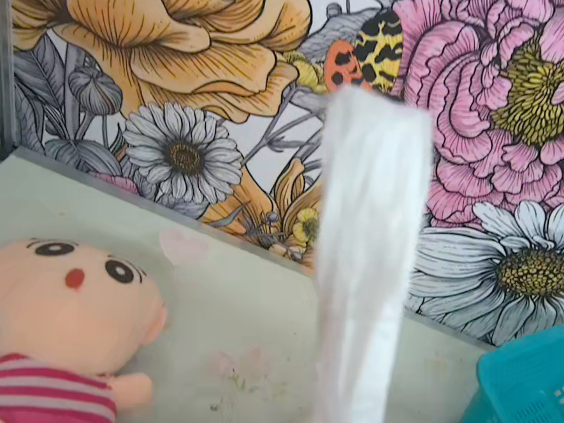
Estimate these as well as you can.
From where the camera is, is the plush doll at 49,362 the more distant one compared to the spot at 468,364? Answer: no
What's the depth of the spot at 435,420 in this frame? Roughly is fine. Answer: roughly 0.45 metres
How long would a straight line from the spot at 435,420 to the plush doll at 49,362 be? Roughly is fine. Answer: roughly 0.37 metres
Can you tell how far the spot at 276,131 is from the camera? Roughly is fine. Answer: roughly 0.47 metres
